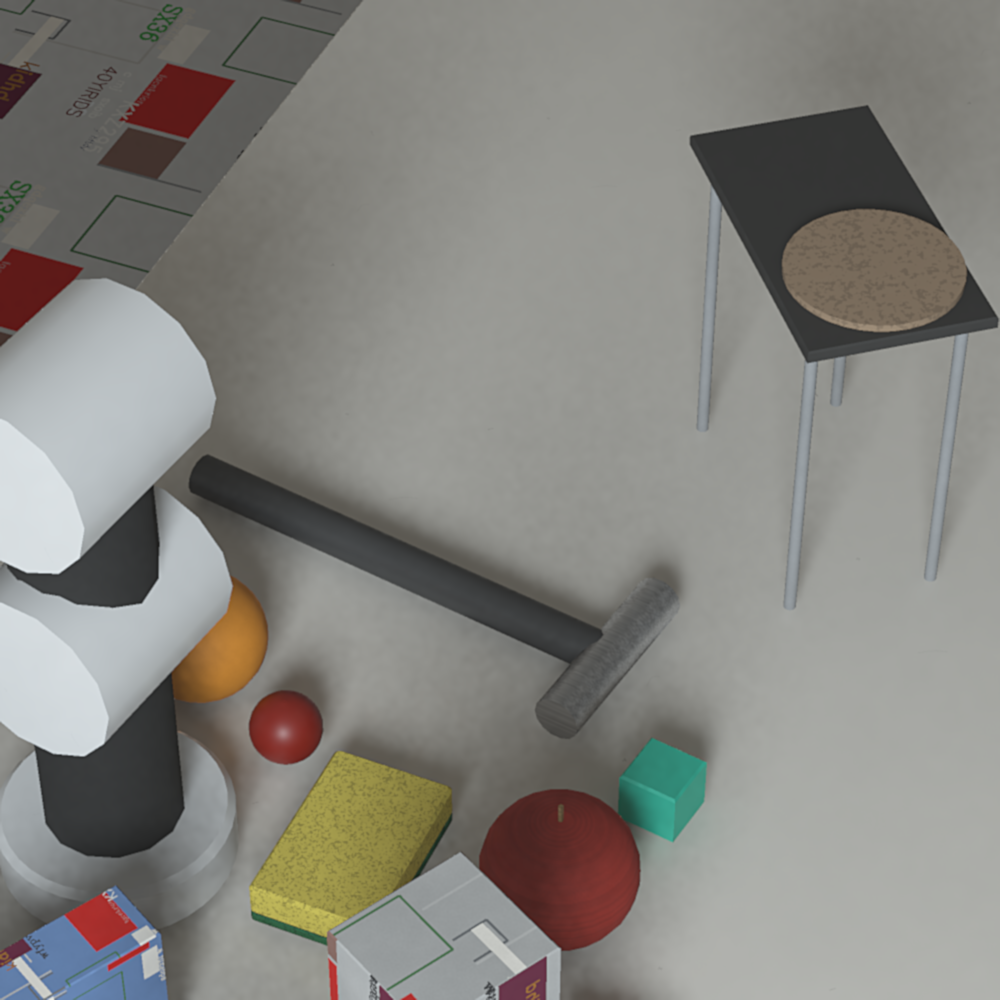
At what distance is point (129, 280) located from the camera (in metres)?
3.31

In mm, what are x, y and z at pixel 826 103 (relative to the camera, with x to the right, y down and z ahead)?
(218, -265, 2160)

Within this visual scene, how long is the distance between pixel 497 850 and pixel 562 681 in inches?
6.26

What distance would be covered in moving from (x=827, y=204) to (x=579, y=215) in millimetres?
348

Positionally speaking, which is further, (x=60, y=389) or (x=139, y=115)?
(x=139, y=115)

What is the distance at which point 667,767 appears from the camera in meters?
1.68

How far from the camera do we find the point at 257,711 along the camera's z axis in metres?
1.71

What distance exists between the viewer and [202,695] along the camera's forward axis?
5.678ft

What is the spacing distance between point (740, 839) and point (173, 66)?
6.782 ft

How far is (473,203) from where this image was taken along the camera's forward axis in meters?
2.08

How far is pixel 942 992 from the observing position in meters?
1.62

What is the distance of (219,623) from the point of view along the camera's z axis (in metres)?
1.72

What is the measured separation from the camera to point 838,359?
1912 mm

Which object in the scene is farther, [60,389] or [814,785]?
[814,785]

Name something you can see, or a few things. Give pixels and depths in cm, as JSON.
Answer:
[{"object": "sponge", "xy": [349, 846], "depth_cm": 165.1}, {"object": "block", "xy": [662, 789], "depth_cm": 167.0}]

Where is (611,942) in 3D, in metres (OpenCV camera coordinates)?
(0.057, 0.224, 1.639)

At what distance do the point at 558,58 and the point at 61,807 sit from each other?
0.78 meters

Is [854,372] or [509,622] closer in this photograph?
[509,622]
